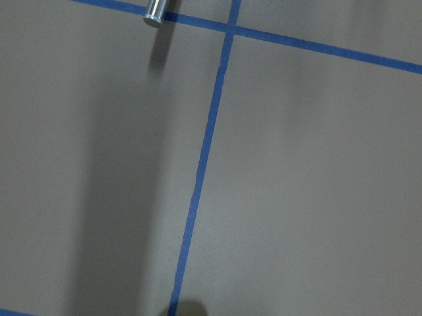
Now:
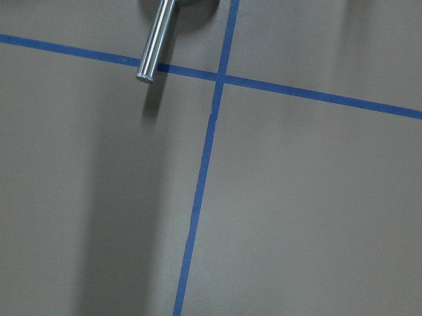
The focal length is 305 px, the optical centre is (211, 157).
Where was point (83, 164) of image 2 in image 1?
[86, 115]
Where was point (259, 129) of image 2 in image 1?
[269, 83]
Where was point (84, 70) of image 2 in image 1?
[88, 18]
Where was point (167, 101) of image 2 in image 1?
[174, 51]
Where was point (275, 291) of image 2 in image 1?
[281, 251]
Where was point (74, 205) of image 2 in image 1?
[77, 157]
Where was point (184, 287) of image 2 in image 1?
[187, 244]
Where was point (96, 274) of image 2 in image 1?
[98, 229]
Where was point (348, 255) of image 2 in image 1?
[356, 217]
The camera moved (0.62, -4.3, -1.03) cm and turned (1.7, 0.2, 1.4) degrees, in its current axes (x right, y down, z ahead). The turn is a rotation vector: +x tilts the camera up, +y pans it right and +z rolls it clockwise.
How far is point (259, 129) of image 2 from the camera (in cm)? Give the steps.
In image 1: (269, 83)
Lens distortion: small
With the camera's turn undone = (269, 83) rotated by (-1.7, -0.2, -1.4) degrees = (266, 91)
Shift in y = 91 - 129 = -38 px
Pixels from centre = 91 - 157 = -66 px
Depth = (focal length × move down - pixels from centre × move ahead) / shift = (305 × (-4.3) - (-66) × (-1.03)) / (-38) = (-1311.5 - 67.98) / (-38) = -1379.48 / (-38) = 36.3 cm
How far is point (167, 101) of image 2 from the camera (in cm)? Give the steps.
In image 1: (174, 51)
Lens distortion: small
With the camera's turn undone = (174, 51) rotated by (-1.7, -0.2, -1.4) degrees = (171, 62)
Shift in y = 62 - 101 = -39 px
Pixels from centre = 62 - 157 = -95 px
Depth = (focal length × move down - pixels from centre × move ahead) / shift = (305 × (-4.3) - (-95) × (-1.03)) / (-39) = (-1311.5 - 97.85) / (-39) = -1409.35 / (-39) = 36.1 cm
